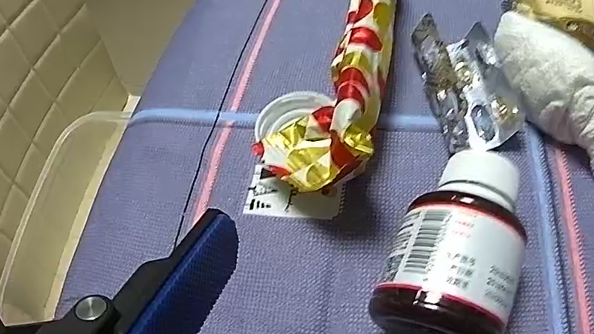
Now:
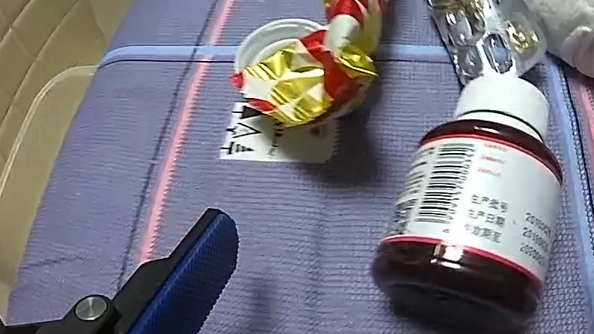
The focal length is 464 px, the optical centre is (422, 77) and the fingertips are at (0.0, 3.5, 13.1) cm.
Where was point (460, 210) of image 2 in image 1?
[437, 264]
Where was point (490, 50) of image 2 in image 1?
[476, 119]
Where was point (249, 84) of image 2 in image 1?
[267, 153]
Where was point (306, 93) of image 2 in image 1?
[316, 161]
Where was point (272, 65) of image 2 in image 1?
[287, 135]
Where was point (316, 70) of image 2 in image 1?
[325, 140]
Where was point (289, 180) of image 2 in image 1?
[302, 233]
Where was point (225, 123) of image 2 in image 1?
[246, 182]
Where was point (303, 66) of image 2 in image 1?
[314, 137]
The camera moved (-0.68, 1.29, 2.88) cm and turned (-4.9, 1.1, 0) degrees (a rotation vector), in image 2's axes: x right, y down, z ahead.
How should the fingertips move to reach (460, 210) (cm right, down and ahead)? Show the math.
In image 1: (437, 264)
Lens distortion: small
Corrected for the turn = (437, 264) rotated by (4.9, -1.1, 0) degrees = (428, 219)
Disparity in x = 428 - 460 = -32 px
Pixels from centre = 428 - 422 = 6 px
Depth = (focal length * move right - pixels from centre * move ahead) / disparity = (464 * (-0.68) - 6 * 2.88) / (-32) = (-315.52 - 17.28) / (-32) = -332.8 / (-32) = 10.4 cm
Right of the camera = (x - centre x) * depth / focal length = (460 - 422) * 10.4 / 464 = 0.9 cm
Down from the camera = (y - centre y) * depth / focal length = (210 - 77) * 10.4 / 464 = 3.0 cm
Offset = (right, down, depth) - fingertips = (0.9, 3.0, 10.4) - (0.0, 3.5, 13.1) = (0.9, -0.5, -2.7) cm
Would closing now pinch that exact spot? maybe
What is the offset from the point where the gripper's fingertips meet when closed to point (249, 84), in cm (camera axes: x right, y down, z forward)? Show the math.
In image 1: (267, 153)
Lens distortion: too large to triangulate
Depth ≈ 15.1 cm
Right of the camera ≈ -5.9 cm
Down from the camera ≈ 0.3 cm
Offset = (right, down, depth) - fingertips = (-5.9, 0.3, 15.1) - (0.0, 3.5, 13.1) = (-5.9, -3.2, 2.0) cm
Would closing now pinch that exact spot? no
